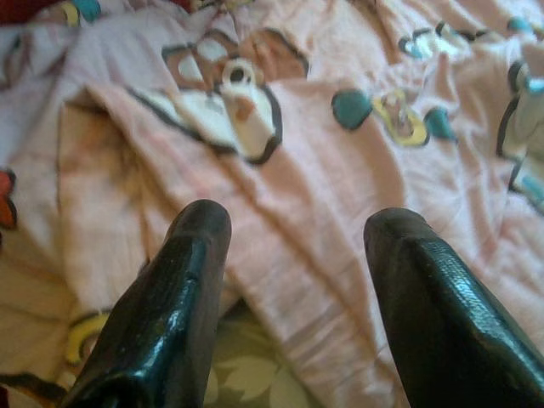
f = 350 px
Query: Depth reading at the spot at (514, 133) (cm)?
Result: 35.2
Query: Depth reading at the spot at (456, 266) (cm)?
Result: 6.5
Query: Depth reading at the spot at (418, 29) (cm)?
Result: 50.7
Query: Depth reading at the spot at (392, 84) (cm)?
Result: 36.9
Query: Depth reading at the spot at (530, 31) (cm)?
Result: 50.6
